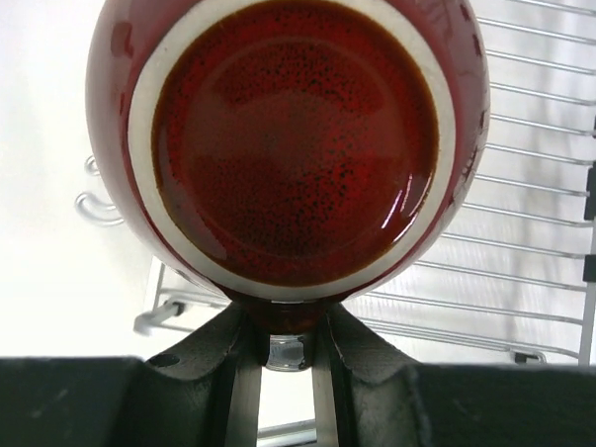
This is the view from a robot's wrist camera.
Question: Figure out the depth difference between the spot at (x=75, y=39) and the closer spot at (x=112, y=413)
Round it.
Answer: The spot at (x=75, y=39) is 29 centimetres farther back.

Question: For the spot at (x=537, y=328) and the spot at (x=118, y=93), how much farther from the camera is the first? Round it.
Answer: The spot at (x=537, y=328) sits 25 centimetres further back.

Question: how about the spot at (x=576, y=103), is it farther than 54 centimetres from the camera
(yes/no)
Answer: no

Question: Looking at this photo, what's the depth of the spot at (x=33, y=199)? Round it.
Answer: Roughly 31 centimetres.

